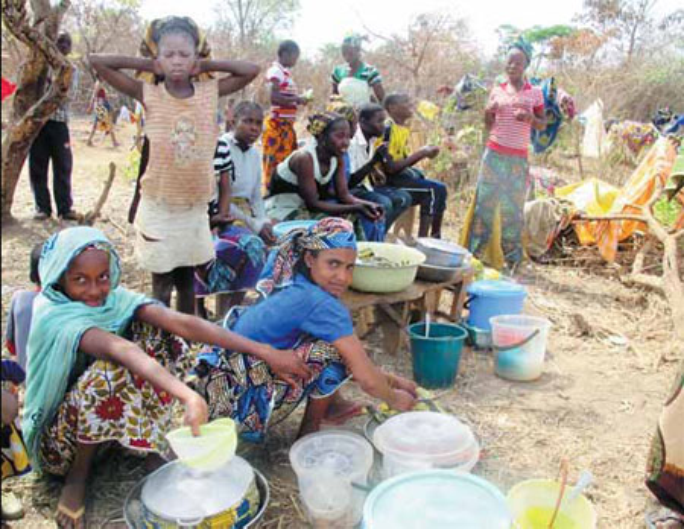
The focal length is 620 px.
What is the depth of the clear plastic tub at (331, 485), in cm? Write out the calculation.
Endpoints: (331, 428), (331, 528)
Physical size ~ 32.4 cm
Size in the image = 528 - 428 = 100 px
Distance = focal length * physical size / size in the image = 620 * 32.4 / 100 = 200.9 cm
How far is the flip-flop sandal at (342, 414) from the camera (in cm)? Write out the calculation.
Endpoints: (321, 414), (363, 413)
Physical size ~ 17.6 cm
Size in the image = sqrt((363 - 321)**2 + (414 - 413)**2) = 42 px
Distance = focal length * physical size / size in the image = 620 * 17.6 / 42 = 259.8 cm
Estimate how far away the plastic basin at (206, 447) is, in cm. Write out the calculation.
Endpoints: (165, 439), (237, 439)
Physical size ~ 19.6 cm
Size in the image = 237 - 165 = 72 px
Distance = focal length * physical size / size in the image = 620 * 19.6 / 72 = 168.8 cm
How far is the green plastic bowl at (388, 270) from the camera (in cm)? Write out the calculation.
Endpoints: (356, 259), (425, 259)
Physical size ~ 35.7 cm
Size in the image = 425 - 356 = 69 px
Distance = focal length * physical size / size in the image = 620 * 35.7 / 69 = 320.8 cm
